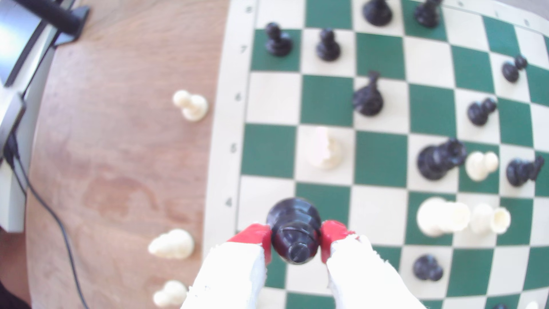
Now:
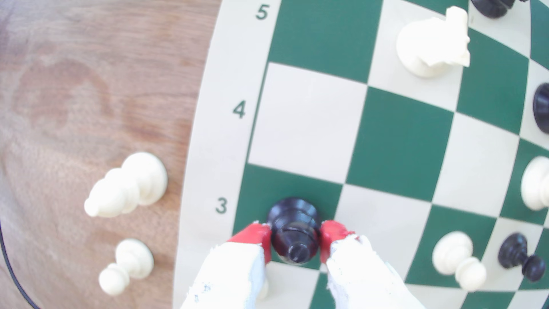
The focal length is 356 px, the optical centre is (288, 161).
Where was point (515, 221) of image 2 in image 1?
[421, 246]
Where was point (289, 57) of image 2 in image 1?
[251, 171]
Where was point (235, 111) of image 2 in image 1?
[226, 203]
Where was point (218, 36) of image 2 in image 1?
[213, 163]
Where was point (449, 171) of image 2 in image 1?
[354, 221]
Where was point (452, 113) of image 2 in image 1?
[350, 187]
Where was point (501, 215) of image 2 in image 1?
[406, 244]
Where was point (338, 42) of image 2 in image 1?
[276, 159]
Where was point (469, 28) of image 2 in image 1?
[356, 131]
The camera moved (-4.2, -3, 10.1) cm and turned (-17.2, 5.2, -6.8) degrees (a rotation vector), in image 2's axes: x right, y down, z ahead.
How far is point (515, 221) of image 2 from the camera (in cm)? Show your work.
Match in image 1: (421, 246)
Lens distortion: too large to triangulate
Depth by eye ≈ 12.9 cm
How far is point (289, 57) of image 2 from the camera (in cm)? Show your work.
Match in image 1: (251, 171)
Lens distortion: too large to triangulate
Depth by eye ≈ 12.3 cm
